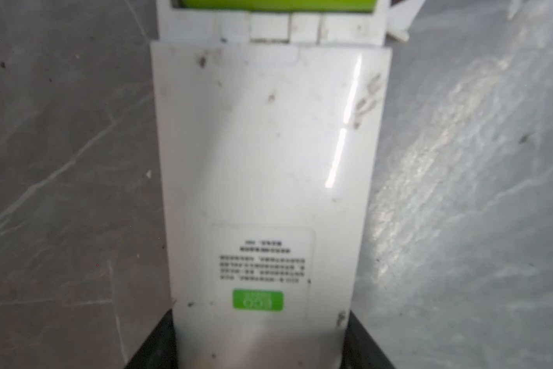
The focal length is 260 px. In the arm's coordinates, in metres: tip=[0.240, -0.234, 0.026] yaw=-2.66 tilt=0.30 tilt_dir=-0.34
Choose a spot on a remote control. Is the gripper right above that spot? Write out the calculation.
Remote control: pixel (266, 146)
Where the gripper would land: (256, 325)
Error right in the picture ~ 0.006 m
Error up in the picture ~ 0.063 m
Picture right, in the arm's axes = (cos(yaw), sin(yaw)) = (cos(-2.66), sin(-2.66)) = (-0.886, -0.463)
Picture up, in the arm's axes = (-sin(yaw), cos(yaw)) = (0.463, -0.886)
Move = error right * picture right + error up * picture up = 0.006 * (-0.886, -0.463) + 0.063 * (0.463, -0.886) = (0.024, -0.059) m
New position = tip + move = (0.240, -0.234) + (0.024, -0.059) = (0.264, -0.293) m
Distance to move = sqrt(0.024**2 + (-0.059)**2) = 0.064 m
Lined up (within 0.02 m)? 0.064 >= 0.02, so no
